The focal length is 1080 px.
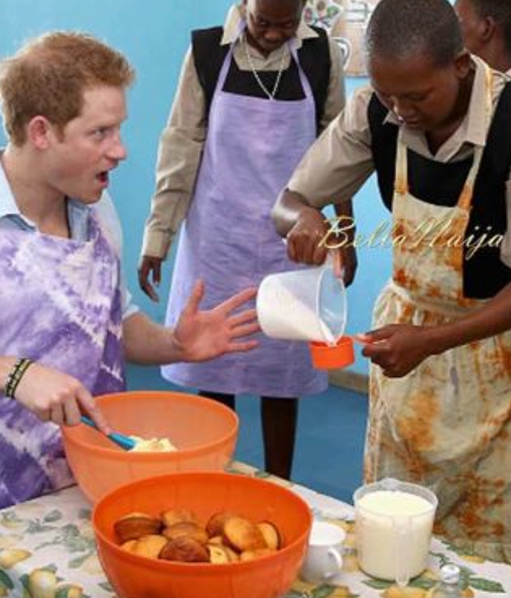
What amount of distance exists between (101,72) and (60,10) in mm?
2695

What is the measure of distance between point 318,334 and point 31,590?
634 millimetres

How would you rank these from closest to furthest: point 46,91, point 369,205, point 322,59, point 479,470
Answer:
point 46,91
point 479,470
point 322,59
point 369,205

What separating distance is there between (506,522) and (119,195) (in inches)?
117

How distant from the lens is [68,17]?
171 inches

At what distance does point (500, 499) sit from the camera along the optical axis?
2.03 m

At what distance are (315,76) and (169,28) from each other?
1.90 meters

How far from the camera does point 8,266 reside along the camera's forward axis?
1.69 m

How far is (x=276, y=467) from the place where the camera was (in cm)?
322

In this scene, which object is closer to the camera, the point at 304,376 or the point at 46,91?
the point at 46,91

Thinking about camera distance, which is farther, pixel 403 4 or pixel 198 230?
pixel 198 230

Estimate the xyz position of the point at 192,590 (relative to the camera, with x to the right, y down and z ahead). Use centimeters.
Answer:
(-7, 32, 116)

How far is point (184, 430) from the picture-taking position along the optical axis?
1.76 metres

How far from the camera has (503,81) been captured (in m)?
1.90

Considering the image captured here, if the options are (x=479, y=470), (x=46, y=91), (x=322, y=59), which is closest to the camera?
(x=46, y=91)

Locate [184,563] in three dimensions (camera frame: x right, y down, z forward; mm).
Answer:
(-77, 286, 1158)

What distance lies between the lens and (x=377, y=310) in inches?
84.9

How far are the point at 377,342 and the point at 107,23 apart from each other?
301 cm

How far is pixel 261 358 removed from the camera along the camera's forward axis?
3.04 metres

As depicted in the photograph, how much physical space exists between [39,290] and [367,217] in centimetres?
281

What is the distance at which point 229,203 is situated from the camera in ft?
9.90

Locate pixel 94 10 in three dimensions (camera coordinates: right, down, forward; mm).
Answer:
(-653, -1171, 4412)
